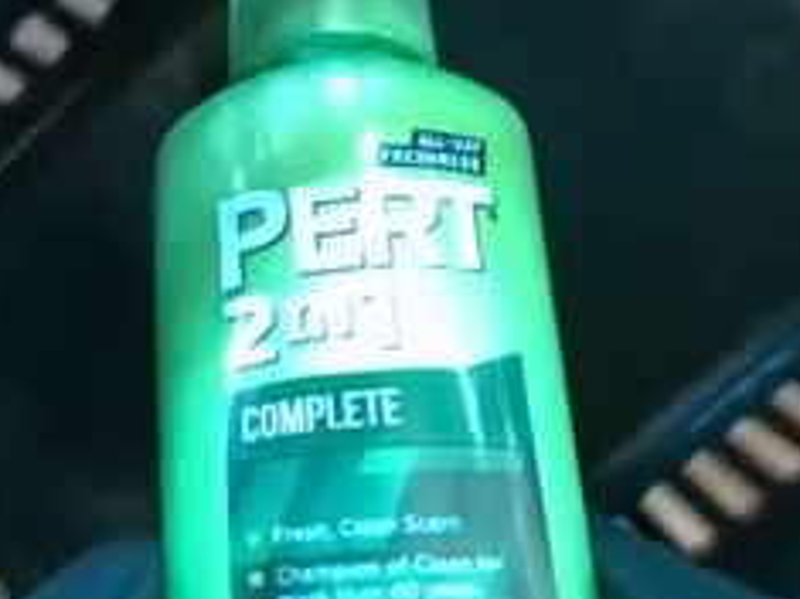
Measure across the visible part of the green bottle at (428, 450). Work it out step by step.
Actual span ≈ 3.5 cm
Edge pixels: (164, 453), (572, 449)
Span in pixels = √((572 - 164)² + (453 - 449)²) = 408 px
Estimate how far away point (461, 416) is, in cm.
8.7
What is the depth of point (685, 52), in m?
0.14
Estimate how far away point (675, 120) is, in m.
0.14
